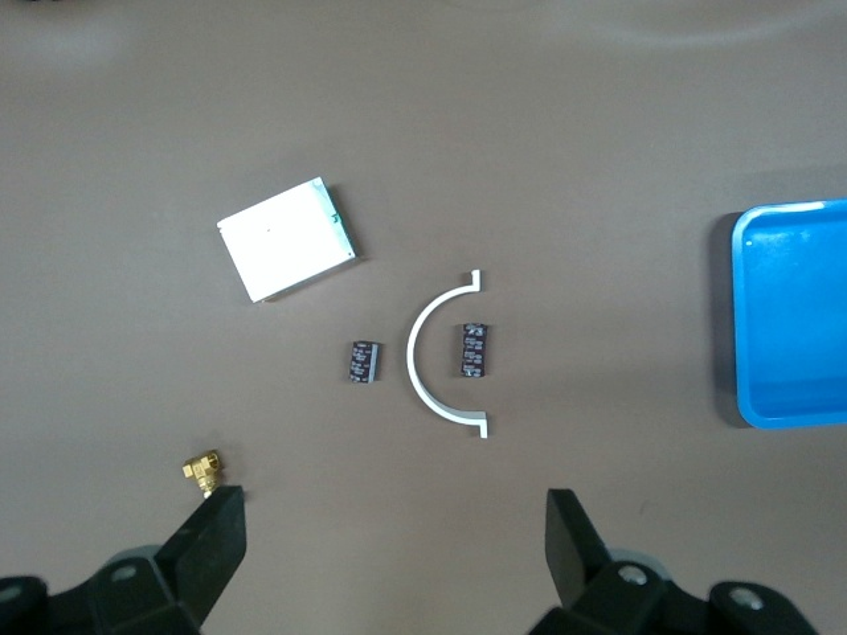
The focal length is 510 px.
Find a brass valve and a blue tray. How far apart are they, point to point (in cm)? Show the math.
Brass valve: pixel (201, 468), depth ~ 61.5 cm
Blue tray: pixel (789, 248), depth ~ 61.6 cm
Gap across the image ~ 75.9 cm
Depth gap = 61.6 - 61.5 = 0.1 cm
Total distance = sqrt(gap across the image**2 + depth gap**2) = sqrt(75.9**2 + 0.1**2) = 75.9 cm
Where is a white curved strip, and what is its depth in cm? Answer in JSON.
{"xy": [469, 417], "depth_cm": 61.4}
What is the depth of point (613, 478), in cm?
63.9
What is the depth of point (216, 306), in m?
0.623
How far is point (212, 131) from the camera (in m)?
0.608
